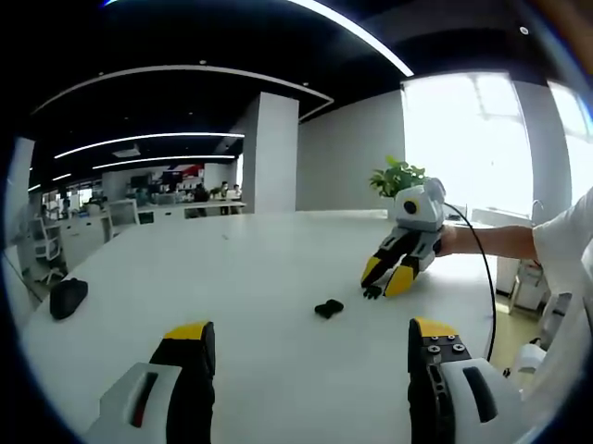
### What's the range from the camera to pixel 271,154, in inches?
134.8

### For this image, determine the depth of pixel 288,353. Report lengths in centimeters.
14.3

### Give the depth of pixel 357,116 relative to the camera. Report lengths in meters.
2.835

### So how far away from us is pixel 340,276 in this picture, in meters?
0.305

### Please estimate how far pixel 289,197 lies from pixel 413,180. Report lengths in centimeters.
308.1

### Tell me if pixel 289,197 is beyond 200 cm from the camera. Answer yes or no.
Yes.

